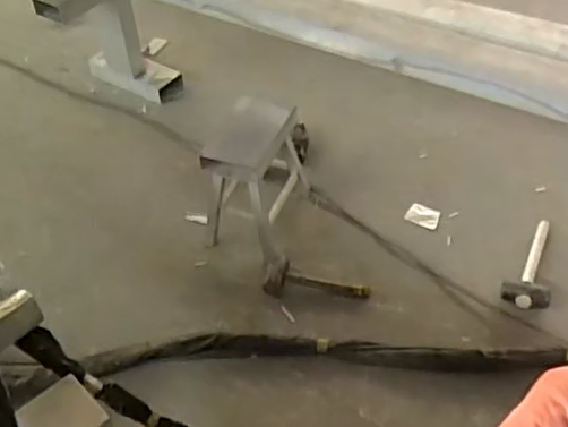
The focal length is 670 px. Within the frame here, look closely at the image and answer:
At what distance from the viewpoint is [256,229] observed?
5.492 feet

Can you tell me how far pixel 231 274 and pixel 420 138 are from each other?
0.665 meters

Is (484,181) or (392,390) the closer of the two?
(392,390)

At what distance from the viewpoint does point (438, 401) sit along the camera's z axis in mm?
1448

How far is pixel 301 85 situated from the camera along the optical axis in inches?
75.17

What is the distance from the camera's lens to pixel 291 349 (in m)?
1.527

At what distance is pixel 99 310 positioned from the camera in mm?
1786

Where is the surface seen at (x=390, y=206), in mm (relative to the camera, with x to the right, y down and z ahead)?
(292, -19, 1842)

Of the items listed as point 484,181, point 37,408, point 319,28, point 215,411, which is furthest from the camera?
point 484,181

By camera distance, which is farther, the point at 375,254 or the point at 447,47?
the point at 375,254

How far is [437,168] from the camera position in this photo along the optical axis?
6.135 feet

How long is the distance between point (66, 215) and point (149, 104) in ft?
2.031

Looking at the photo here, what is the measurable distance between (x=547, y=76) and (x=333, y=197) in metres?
0.670

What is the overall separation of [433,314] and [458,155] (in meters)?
0.511

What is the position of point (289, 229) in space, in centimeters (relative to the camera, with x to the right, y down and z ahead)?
(1.3, 4.1, 172.0)

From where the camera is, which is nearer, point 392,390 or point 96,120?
point 392,390

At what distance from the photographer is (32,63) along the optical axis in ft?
7.905

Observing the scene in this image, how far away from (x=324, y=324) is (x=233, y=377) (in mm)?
244

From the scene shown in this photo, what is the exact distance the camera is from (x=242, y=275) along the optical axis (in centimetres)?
167.8

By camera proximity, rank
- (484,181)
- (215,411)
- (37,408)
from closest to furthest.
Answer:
(37,408) → (215,411) → (484,181)

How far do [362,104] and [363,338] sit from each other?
0.701 meters

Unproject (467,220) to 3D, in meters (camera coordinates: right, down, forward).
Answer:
(0.493, 0.018, 1.809)

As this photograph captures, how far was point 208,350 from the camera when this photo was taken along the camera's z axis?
1527 mm
